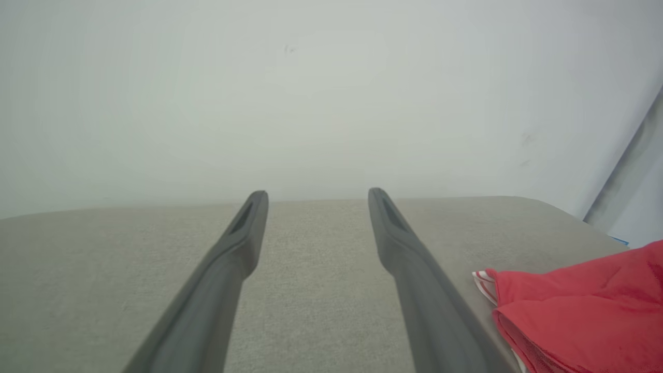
<question>depth of the garment seen at [580, 306]
[millimetres]</question>
<answer>About 249 millimeters</answer>
<question>Is the distance from the camera to pixel [257, 79] greater than the distance to pixel [424, 283]? Yes or no?</question>
<answer>Yes</answer>
<question>For pixel [287, 220] and pixel [336, 319], whose distance to the camera is larger?</question>
<answer>Pixel [287, 220]</answer>
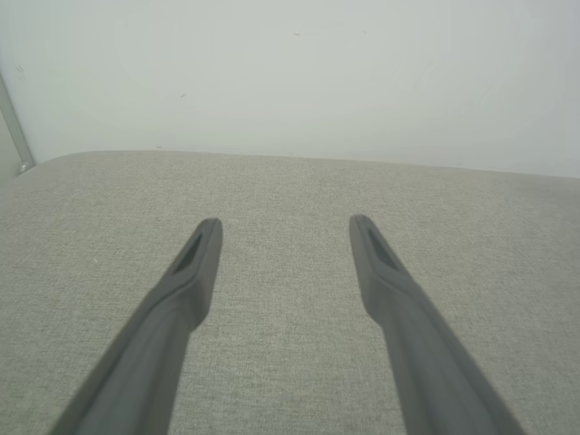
<question>depth of pixel [121, 129]
[millimetres]</question>
<answer>About 664 millimeters</answer>
<question>Is the distance from the camera to pixel [12, 207] greater than the distance to pixel [84, 148]? Yes or no?</question>
<answer>No</answer>
<question>For pixel [121, 259] and pixel [518, 383], whose distance to the camera is larger?</question>
<answer>Pixel [121, 259]</answer>
